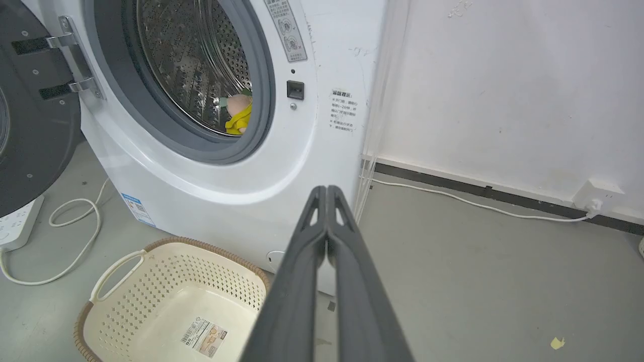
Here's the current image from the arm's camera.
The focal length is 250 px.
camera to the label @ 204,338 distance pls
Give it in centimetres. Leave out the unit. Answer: 50.5
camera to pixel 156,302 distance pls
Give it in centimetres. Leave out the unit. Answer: 54.1
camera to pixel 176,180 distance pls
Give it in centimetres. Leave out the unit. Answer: 52.0
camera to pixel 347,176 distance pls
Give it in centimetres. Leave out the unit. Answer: 33.9
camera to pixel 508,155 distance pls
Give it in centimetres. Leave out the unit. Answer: 75.6
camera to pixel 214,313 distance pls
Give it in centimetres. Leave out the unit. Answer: 54.5
